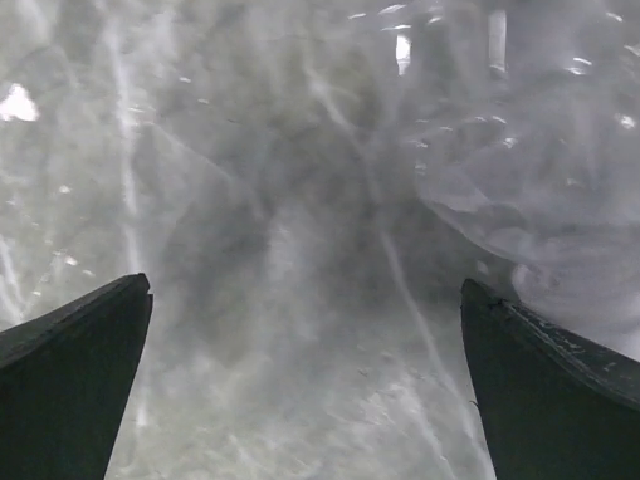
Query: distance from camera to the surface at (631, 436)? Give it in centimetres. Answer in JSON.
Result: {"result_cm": 6.6}
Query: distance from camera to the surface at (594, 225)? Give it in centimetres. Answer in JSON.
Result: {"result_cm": 14.3}
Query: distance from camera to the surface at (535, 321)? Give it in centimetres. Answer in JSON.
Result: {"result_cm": 11.1}
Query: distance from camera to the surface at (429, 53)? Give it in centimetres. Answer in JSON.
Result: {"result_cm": 13.7}
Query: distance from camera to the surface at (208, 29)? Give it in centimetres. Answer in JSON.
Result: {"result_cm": 14.4}
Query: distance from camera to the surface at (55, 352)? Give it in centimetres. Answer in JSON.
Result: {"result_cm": 10.0}
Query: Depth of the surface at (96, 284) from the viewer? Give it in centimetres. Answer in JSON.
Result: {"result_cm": 17.0}
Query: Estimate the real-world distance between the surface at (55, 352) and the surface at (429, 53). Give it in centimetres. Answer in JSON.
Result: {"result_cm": 10.9}
